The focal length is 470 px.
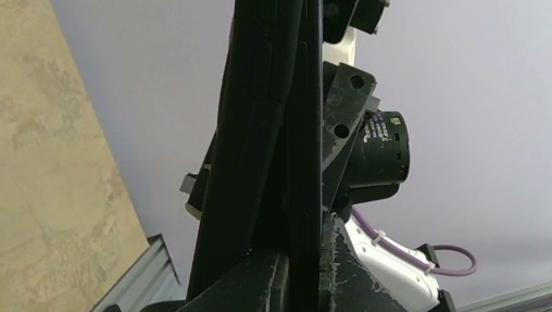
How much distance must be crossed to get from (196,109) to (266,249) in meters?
0.706

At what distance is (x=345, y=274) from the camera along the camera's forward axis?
0.094m

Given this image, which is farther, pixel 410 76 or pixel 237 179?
pixel 410 76

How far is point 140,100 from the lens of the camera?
2.639 feet

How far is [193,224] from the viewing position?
0.854 meters

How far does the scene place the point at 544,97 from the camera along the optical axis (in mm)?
740

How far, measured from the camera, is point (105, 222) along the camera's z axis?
72.4 cm

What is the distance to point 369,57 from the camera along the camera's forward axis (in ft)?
2.482

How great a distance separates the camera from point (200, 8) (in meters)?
0.761

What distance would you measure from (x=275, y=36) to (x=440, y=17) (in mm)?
714

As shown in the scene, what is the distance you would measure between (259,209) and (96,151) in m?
0.700

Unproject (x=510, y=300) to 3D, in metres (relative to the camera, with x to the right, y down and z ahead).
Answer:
(0.411, 0.254, 0.778)

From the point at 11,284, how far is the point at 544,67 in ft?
2.643

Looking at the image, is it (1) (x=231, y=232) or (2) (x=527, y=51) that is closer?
(1) (x=231, y=232)

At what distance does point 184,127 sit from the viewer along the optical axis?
0.808 meters

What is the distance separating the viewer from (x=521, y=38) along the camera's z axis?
725 mm

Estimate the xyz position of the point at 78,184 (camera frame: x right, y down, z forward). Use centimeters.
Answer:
(-27.2, 3.9, 68.9)

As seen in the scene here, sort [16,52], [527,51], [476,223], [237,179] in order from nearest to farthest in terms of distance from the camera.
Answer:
1. [237,179]
2. [16,52]
3. [527,51]
4. [476,223]

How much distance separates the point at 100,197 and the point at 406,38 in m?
0.537

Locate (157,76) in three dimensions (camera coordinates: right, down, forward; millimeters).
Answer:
(-192, -131, 793)

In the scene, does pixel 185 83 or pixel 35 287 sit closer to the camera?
pixel 35 287

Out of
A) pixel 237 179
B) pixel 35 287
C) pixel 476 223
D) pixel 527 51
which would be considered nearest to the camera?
pixel 237 179

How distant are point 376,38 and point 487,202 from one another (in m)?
0.345
